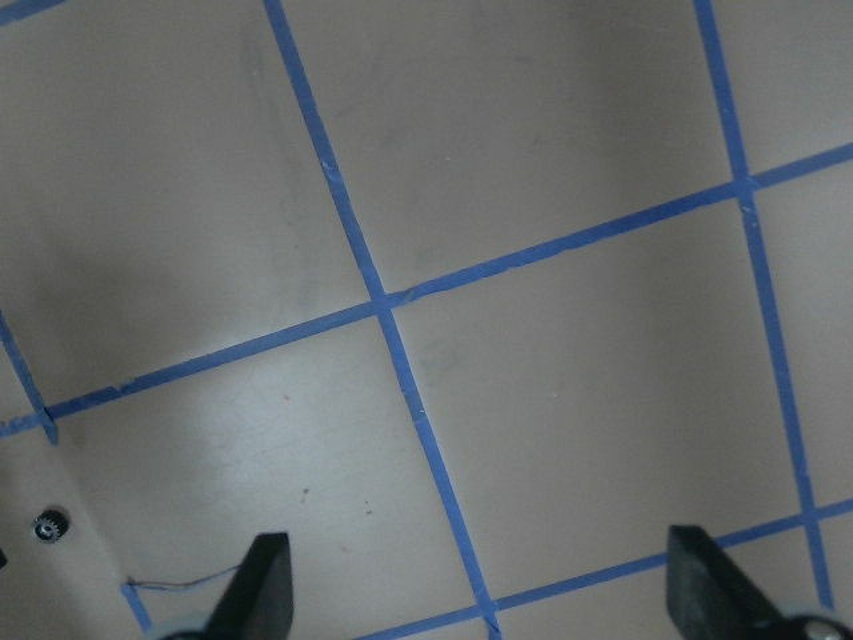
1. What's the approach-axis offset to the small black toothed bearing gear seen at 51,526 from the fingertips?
0.270 metres more.
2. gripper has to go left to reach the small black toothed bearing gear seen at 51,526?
Yes.
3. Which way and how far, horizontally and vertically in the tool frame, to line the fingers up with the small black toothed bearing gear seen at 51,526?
Shift 0.284 metres to the left and 0.121 metres down.
